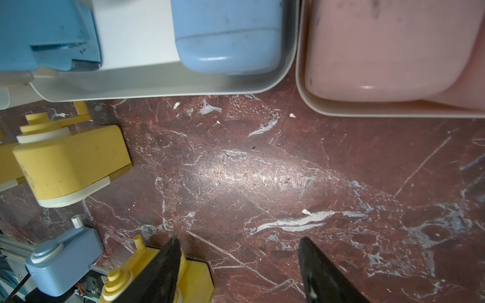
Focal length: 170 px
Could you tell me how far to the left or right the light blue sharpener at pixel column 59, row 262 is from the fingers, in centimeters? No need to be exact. Left 28cm
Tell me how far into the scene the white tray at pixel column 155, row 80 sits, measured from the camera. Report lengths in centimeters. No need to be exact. 17cm
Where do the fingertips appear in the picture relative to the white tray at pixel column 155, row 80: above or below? Below
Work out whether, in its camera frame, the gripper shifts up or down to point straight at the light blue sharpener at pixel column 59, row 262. Down
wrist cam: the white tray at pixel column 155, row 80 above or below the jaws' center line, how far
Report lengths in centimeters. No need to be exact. Up 7cm
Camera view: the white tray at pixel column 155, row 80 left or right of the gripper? Left
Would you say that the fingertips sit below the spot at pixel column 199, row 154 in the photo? Yes
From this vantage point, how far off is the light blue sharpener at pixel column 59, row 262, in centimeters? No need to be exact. 27cm
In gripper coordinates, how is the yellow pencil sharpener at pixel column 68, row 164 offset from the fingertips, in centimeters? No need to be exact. Left 17cm, up 0cm, forward 8cm
